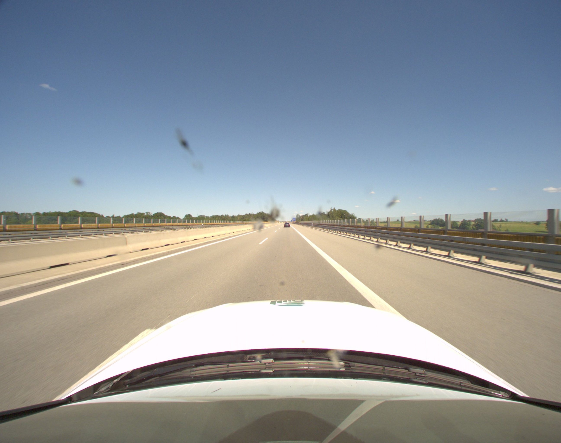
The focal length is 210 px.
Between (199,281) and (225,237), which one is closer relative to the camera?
(199,281)

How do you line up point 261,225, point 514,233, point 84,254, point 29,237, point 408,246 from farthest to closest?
point 261,225 > point 29,237 > point 408,246 > point 84,254 > point 514,233

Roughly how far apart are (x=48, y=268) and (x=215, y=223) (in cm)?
6039

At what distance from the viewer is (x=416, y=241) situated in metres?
10.2

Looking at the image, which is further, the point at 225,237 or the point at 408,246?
the point at 225,237

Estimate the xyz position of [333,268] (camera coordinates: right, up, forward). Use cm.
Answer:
(160, -155, 686)

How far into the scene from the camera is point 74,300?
14.5ft

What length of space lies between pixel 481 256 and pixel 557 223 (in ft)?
7.49

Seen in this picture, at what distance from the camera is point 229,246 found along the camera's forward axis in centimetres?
1392

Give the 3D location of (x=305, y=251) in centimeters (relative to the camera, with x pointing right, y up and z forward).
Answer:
(108, -160, 1089)

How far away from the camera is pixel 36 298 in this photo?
4636 millimetres

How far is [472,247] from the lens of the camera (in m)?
7.20

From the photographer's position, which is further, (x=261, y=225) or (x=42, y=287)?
(x=261, y=225)

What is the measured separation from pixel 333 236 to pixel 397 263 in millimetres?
14102

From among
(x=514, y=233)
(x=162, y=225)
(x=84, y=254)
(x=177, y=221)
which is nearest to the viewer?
(x=514, y=233)

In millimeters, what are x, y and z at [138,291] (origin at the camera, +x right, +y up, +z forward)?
(-3398, -1643, 4902)

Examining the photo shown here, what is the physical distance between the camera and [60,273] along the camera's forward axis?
632cm

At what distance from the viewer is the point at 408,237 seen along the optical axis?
35.6 ft

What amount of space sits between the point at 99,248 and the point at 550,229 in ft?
50.9

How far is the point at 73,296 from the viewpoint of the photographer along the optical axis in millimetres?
4607

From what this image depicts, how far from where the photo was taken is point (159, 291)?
4827 millimetres

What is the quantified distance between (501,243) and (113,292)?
10731 millimetres

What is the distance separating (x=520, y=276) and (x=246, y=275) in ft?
23.2
